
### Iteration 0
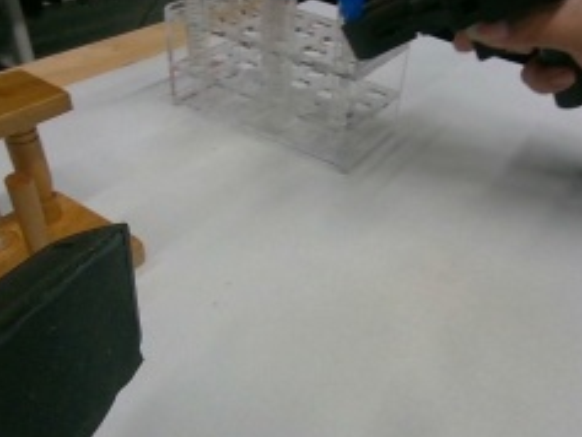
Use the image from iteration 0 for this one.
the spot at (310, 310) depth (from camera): 0.27 m

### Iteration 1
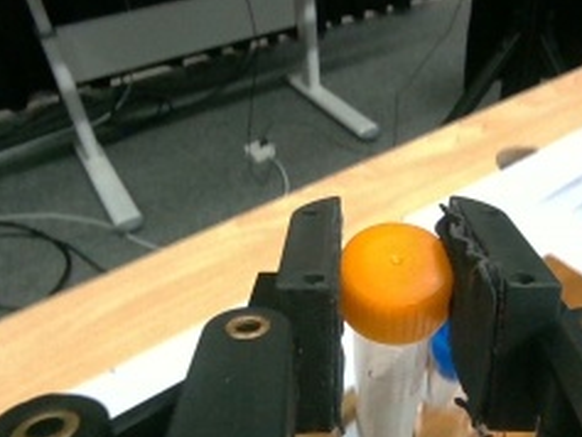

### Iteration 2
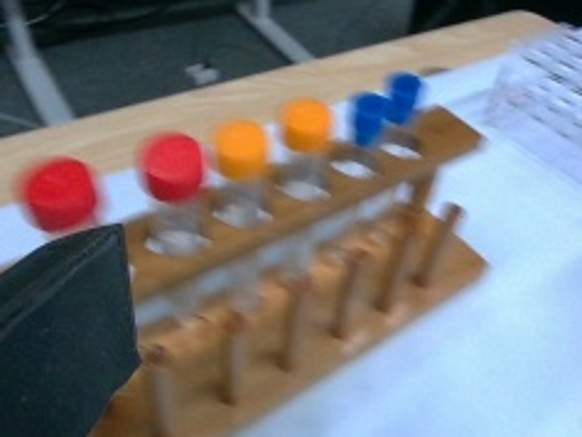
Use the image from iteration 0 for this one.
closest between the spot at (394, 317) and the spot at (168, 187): the spot at (394, 317)
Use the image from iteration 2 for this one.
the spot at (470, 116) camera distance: 0.44 m
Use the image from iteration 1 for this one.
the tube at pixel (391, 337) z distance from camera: 0.08 m
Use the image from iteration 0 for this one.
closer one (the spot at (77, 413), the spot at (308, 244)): the spot at (77, 413)
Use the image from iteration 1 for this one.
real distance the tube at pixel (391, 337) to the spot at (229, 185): 1.43 m
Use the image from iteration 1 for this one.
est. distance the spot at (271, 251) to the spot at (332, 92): 1.59 m
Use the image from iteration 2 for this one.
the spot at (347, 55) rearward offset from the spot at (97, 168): 0.15 m
